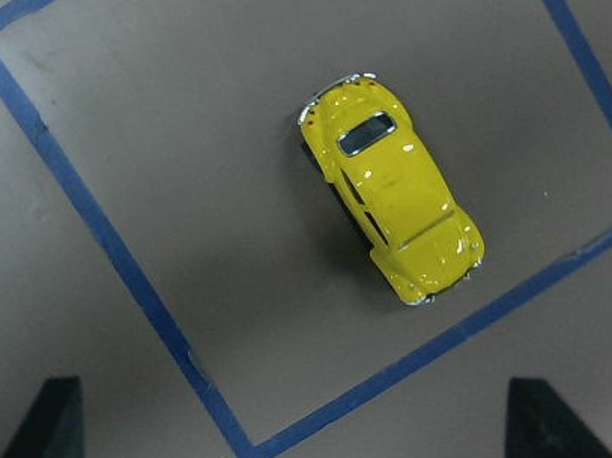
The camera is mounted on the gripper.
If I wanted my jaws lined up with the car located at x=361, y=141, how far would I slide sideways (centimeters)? 4.1 centimeters right, more or less.
